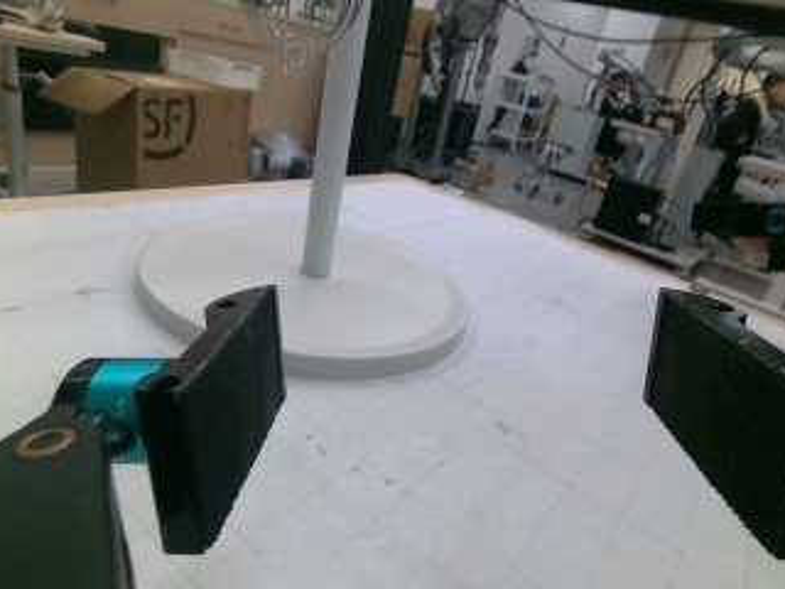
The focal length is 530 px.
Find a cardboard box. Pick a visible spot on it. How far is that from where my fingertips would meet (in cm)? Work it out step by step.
Where the fingertips would meet: pixel (460, 329), depth ~ 11.4 cm
Cardboard box: pixel (160, 123), depth ~ 166.7 cm
Ahead = object depth - fingertip depth = 166.7 - 11.4 = 155.3 cm
Right of the fingertips ~ -80.9 cm
Down from the fingertips ~ -54.4 cm
Distance = sqrt(ahead**2 + right**2 + down**2) = sqrt(155.3**2 + (-80.9)**2 + (-54.4)**2) = 183.4 cm
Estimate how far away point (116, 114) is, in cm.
159.9
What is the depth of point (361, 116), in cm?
142.3
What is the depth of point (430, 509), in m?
0.20
